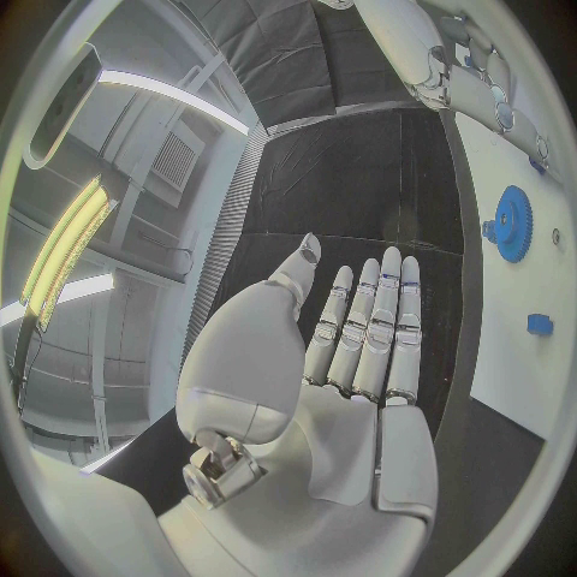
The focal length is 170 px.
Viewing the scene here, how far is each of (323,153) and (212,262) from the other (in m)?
1.176

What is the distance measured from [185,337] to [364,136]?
81.32 inches

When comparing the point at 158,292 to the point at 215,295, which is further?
the point at 158,292

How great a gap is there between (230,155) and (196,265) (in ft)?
3.687

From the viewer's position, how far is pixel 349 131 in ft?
2.589

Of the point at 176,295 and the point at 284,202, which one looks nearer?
the point at 284,202

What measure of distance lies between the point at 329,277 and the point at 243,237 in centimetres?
72.7

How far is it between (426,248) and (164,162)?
268.2cm

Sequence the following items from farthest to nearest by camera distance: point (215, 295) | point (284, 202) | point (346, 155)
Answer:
point (215, 295)
point (284, 202)
point (346, 155)

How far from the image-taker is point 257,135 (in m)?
1.413

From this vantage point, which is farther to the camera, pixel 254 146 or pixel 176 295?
pixel 176 295

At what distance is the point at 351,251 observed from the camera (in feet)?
2.232

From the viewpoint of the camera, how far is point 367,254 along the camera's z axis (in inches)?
25.10

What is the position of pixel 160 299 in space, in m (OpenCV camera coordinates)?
(-1.736, 0.094, 1.758)

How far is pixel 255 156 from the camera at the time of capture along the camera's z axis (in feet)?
4.336

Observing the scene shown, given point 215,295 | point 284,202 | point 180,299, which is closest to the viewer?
point 284,202

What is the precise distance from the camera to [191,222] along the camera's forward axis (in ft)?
5.878

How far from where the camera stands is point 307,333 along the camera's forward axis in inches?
28.27

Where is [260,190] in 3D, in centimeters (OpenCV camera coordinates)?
(-23.3, -61.7, 114.0)

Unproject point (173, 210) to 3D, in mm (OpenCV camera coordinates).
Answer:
(-1654, -909, 1843)

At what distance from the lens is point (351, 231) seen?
695mm

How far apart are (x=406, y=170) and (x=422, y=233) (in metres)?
0.281

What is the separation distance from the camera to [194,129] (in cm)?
167.8
